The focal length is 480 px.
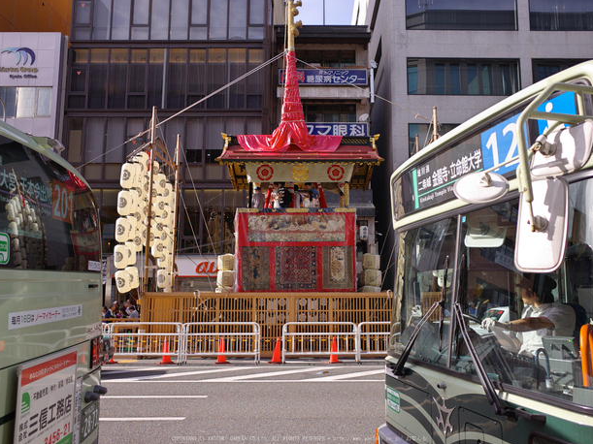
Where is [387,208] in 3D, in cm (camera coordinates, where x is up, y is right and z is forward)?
(72, 502, 2647)

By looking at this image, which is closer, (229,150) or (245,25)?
(229,150)

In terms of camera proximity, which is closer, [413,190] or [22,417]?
[22,417]

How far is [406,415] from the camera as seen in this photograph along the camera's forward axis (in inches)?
140

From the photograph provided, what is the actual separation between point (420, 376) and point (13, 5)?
1400 inches

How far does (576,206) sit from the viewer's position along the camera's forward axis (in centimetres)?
219

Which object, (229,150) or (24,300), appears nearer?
(24,300)

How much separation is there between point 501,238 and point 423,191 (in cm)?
103

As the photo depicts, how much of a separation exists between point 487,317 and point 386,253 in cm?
2417

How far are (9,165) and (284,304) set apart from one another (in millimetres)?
10817

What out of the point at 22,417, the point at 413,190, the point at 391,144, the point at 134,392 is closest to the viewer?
the point at 22,417

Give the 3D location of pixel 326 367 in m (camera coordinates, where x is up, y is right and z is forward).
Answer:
(-3.28, 0.68, 10.82)

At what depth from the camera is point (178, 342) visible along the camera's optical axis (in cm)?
1243

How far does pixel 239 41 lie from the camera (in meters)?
26.6

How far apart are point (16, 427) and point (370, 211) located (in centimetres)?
2294

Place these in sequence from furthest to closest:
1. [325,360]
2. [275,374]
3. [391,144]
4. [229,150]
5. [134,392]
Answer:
[391,144] → [229,150] → [325,360] → [275,374] → [134,392]

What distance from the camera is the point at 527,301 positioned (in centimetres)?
260

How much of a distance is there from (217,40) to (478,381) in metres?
26.9

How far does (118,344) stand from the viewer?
1280cm

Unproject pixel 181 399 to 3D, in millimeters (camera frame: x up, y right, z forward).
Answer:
(-2745, -1765, 7434)

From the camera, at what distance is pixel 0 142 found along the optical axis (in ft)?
9.97

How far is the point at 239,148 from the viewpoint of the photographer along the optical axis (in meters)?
15.0

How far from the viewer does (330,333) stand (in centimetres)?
1230
